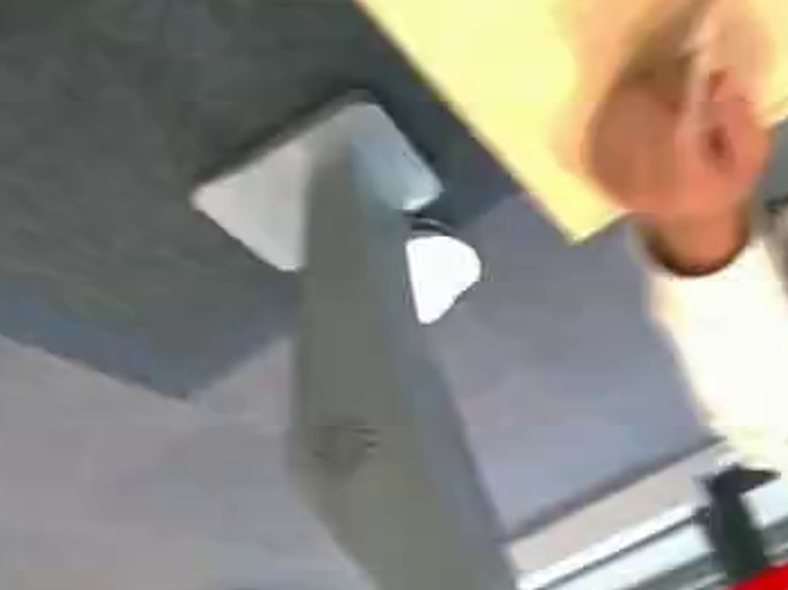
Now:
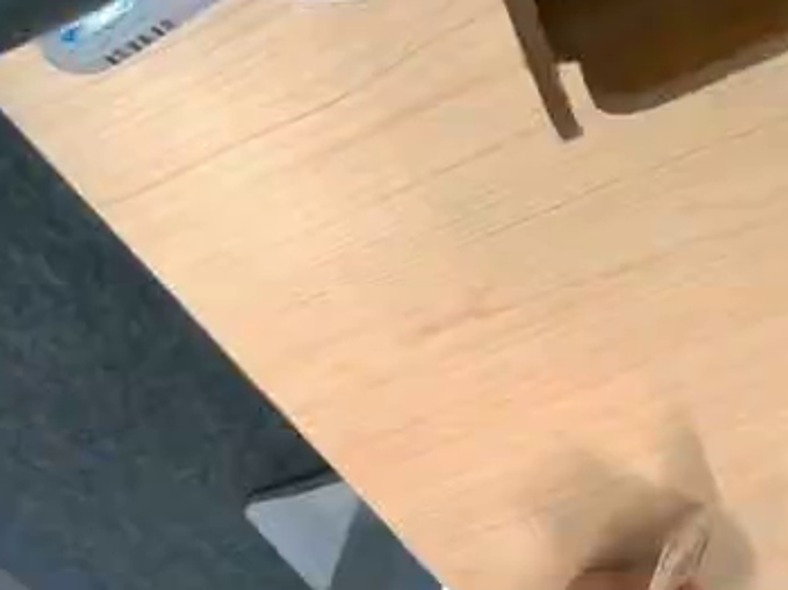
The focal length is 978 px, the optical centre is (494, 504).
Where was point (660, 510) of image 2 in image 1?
[678, 4]
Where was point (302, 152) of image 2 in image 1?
out of view
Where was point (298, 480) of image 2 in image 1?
[243, 152]
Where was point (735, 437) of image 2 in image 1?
out of view
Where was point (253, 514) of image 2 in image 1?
[202, 202]
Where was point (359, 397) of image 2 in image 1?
out of view
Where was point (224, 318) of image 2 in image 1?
out of view
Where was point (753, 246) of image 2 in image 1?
out of view
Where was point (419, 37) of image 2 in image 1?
out of view
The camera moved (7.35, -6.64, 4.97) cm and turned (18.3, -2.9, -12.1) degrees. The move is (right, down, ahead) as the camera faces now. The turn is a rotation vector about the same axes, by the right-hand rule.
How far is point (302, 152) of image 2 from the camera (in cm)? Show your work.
In image 1: out of view, so can't triangulate
Depth by eye: about 32.1 cm
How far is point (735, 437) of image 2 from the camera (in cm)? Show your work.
In image 1: out of view, so can't triangulate
Depth by eye: about 46.9 cm
